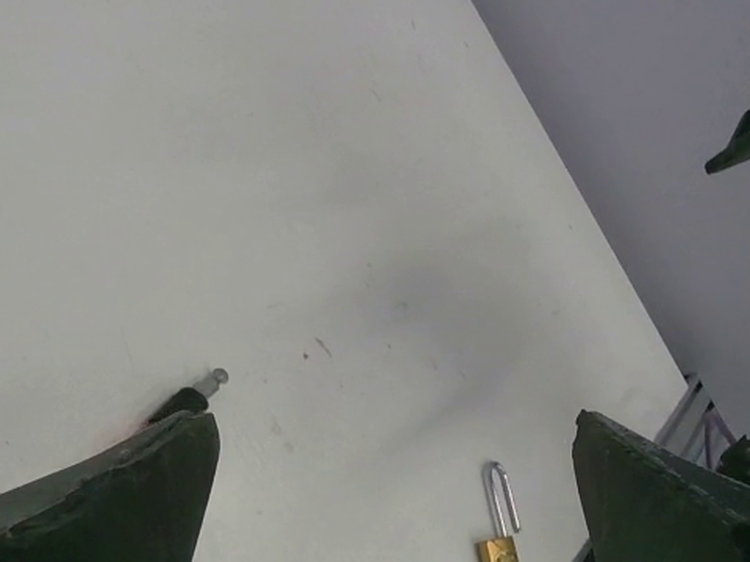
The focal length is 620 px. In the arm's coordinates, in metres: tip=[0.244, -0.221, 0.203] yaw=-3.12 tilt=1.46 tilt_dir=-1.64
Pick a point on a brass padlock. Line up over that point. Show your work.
Brass padlock: at (496, 553)
Where the gripper would land: (129, 554)
Error right in the image ≈ 0.232 m
Error up in the image ≈ 0.036 m
Image right, in the arm's axes = (cos(yaw), sin(yaw)) = (cos(-3.12), sin(-3.12)) = (-1.000, -0.022)
Image up, in the arm's axes = (-sin(yaw), cos(yaw)) = (0.022, -1.000)
Move = error right × image right + error up × image up = 0.232 × (-1.000, -0.022) + 0.036 × (0.022, -1.000) = (-0.231, -0.041) m
Goal = tip + move = (0.244, -0.221) + (-0.231, -0.041) = (0.013, -0.262) m
Length of the move = √((-0.231)² + (-0.041)²) = 0.235 m
Lined up before the move (within 0.02 m)? 0.235 ≥ 0.02, so no
